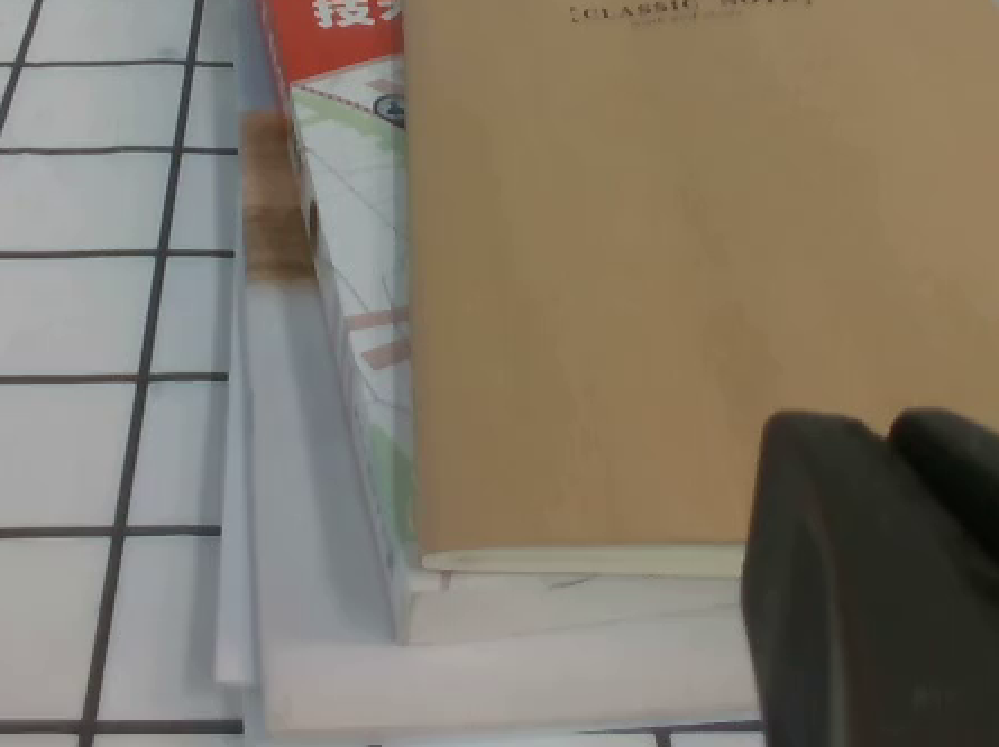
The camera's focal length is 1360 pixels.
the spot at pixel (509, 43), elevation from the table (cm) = 3
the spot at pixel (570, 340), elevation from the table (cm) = 4
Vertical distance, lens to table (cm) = 22
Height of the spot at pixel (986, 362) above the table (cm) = 4
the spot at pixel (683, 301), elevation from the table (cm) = 4
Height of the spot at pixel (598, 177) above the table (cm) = 3
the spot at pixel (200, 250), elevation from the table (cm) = 0
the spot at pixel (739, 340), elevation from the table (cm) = 4
